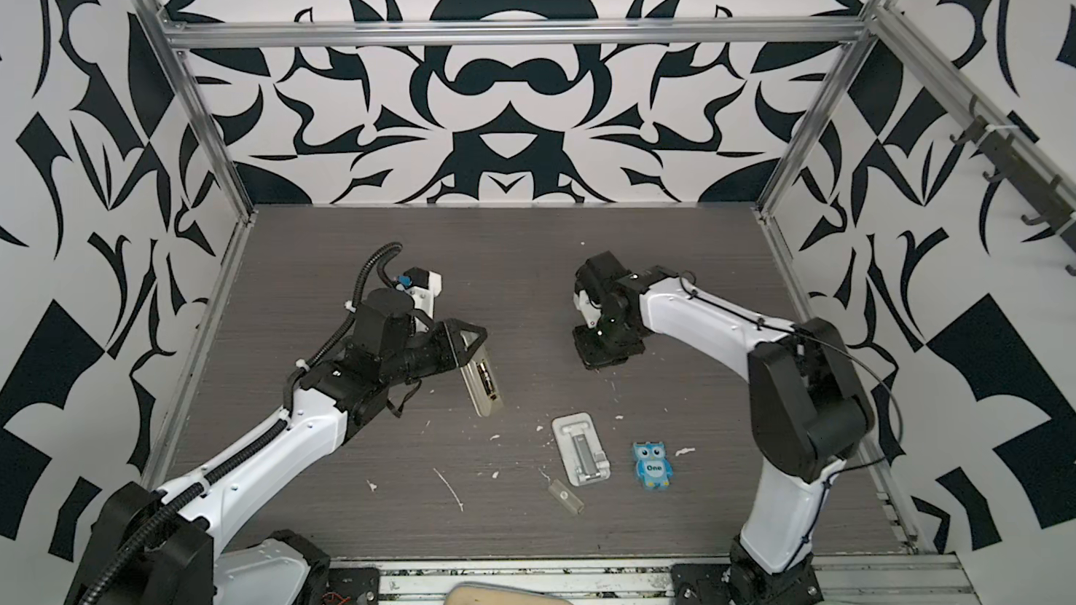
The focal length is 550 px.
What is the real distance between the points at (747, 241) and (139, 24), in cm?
124.0
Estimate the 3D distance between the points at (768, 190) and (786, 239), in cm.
11.5
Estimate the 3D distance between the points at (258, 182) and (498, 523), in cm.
86.3
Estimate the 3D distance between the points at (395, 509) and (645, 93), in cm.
86.8
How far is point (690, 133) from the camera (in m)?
1.148
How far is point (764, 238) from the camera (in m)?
1.213
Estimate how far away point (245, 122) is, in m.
1.104
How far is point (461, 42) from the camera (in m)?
1.003
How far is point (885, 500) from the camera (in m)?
0.860
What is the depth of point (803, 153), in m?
1.129
